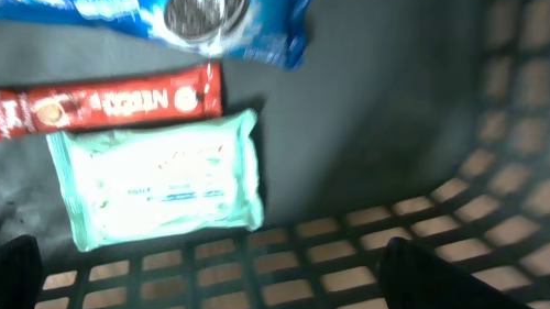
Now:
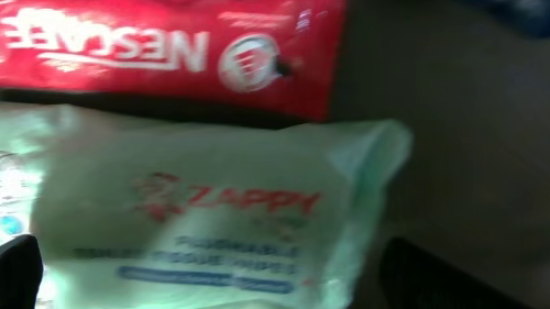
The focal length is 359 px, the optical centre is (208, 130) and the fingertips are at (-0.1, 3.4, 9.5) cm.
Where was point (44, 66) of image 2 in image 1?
[106, 114]
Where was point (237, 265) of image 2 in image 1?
[198, 185]
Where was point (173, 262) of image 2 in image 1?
[170, 189]
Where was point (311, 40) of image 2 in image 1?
[208, 84]
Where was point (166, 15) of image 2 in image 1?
[150, 86]
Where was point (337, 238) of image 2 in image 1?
[236, 163]
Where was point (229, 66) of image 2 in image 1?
[178, 102]
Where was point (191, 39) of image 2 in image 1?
[161, 94]
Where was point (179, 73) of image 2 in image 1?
[159, 108]
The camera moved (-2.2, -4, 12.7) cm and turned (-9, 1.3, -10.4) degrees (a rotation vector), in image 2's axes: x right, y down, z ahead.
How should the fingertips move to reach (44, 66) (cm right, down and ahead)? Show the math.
Same point in image 1: (106, 114)
Lens distortion: small
With the camera's turn undone = (106, 114) rotated by (9, -1.3, 10.4) degrees = (105, 37)
Shift in x = 105 - 44 = 61 px
Pixels from centre = 105 - 208 = -103 px
Depth = (focal length * move right - pixels from centre * move ahead) / shift = (359 * (-2.2) - (-103) * 12.7) / 61 = (-789.8 - (-1308.1)) / 61 = 518.3 / 61 = 8.5 cm
Right of the camera = (x - centre x) * depth / focal length = (44 - 208) * 8.5 / 359 = -3.9 cm
Down from the camera = (y - centre y) * depth / focal length = (66 - 130) * 8.5 / 359 = -1.5 cm
Offset = (right, down, depth) - fingertips = (-3.9, -1.5, 8.5) - (-0.1, 3.4, 9.5) = (-3.8, -4.9, -1.0) cm
Between the fingers? no
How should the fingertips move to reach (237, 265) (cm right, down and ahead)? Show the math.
Same point in image 1: (198, 185)
Lens distortion: small
With the camera's turn undone = (198, 185) rotated by (9, -1.3, 10.4) degrees = (185, 125)
Shift in y = 125 - 265 = -140 px
Pixels from centre = 125 - 130 = -5 px
Depth = (focal length * move down - pixels from centre * move ahead) / shift = (359 * (-4) - (-5) * 12.7) / (-140) = (-1436 - (-63.5)) / (-140) = -1372.5 / (-140) = 9.8 cm
Right of the camera = (x - centre x) * depth / focal length = (237 - 208) * 9.8 / 359 = 0.8 cm
Down from the camera = (y - centre y) * depth / focal length = (265 - 130) * 9.8 / 359 = 3.7 cm
Offset = (right, down, depth) - fingertips = (0.8, 3.7, 9.8) - (-0.1, 3.4, 9.5) = (0.9, 0.3, 0.3) cm
Between the fingers? yes
